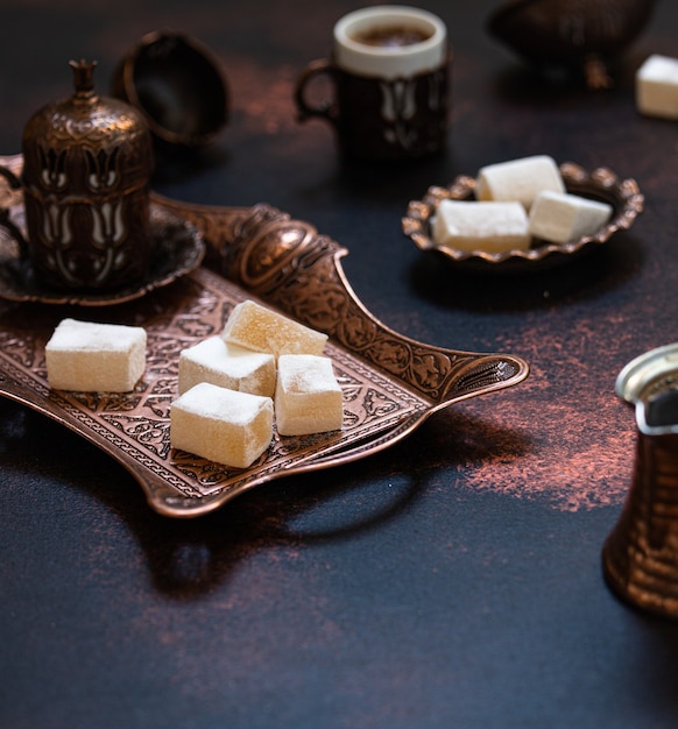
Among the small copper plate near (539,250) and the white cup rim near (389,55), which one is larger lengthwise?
Looks like the small copper plate.
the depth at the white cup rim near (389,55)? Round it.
Around 92 centimeters.
